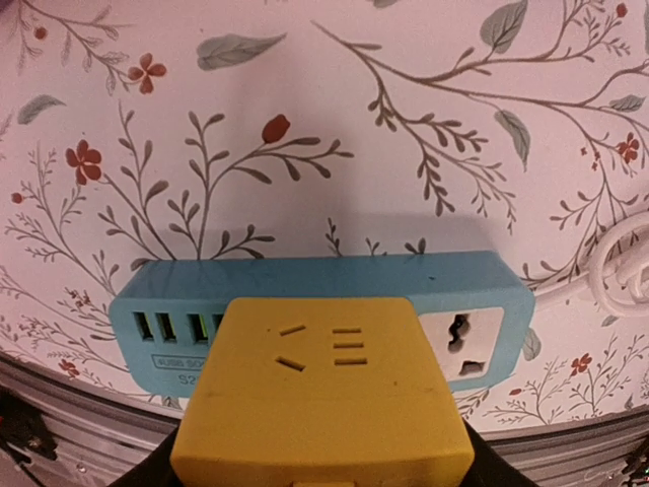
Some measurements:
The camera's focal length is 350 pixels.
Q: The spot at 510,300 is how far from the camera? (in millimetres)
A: Its depth is about 109 mm.
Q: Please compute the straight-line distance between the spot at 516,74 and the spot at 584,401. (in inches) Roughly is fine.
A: Somewhere around 9 in.
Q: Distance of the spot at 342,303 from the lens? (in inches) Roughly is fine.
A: Approximately 4 in.
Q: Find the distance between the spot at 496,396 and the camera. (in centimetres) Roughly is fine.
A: 17 cm or so.
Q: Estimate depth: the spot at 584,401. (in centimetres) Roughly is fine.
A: Maybe 18 cm.
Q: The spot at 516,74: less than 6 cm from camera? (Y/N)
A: N
